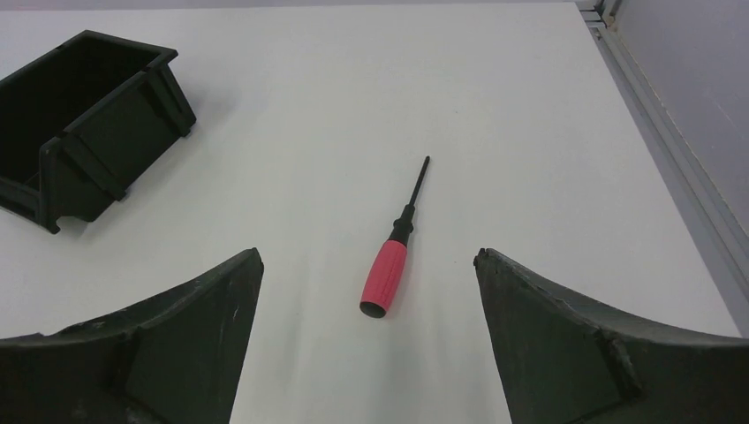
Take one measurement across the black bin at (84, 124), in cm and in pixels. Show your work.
True size ≈ 15.1 cm
Opposite edges: (44, 55), (126, 193)
Size in pixels = √((126 − 44)² + (193 − 55)²) = 161 px
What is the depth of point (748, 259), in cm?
29.4
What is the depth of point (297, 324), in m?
0.269
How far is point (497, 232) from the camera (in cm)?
30.7
